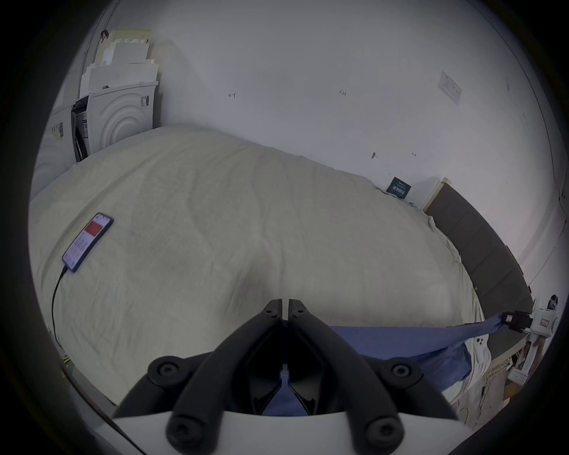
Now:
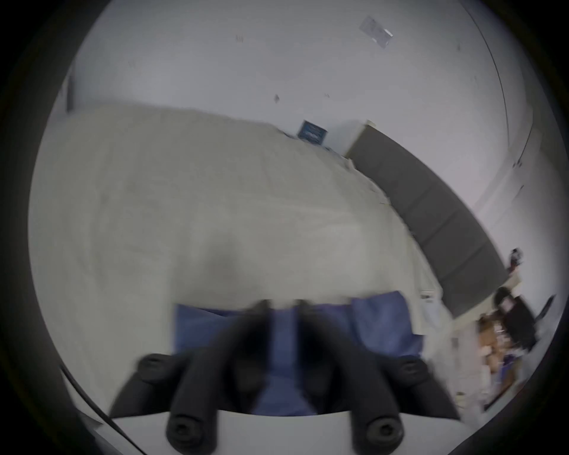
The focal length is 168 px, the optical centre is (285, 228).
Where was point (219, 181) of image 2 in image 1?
[364, 247]
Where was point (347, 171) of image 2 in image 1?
[428, 227]
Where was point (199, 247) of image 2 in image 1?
[373, 308]
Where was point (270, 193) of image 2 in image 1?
[397, 259]
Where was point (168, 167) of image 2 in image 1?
[319, 225]
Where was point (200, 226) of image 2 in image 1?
[368, 290]
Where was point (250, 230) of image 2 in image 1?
[396, 293]
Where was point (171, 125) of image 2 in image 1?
[285, 167]
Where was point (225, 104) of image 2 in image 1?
[326, 151]
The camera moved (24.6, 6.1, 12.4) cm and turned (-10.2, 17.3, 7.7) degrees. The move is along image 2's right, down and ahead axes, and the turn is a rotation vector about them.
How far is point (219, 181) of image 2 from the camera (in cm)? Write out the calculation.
Same point in image 1: (364, 247)
Lens distortion: too large to triangulate
Depth by eye ≈ 38.0 cm
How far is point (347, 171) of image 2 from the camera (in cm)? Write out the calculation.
Same point in image 1: (428, 227)
Lens distortion: too large to triangulate
Depth by eye ≈ 80.4 cm
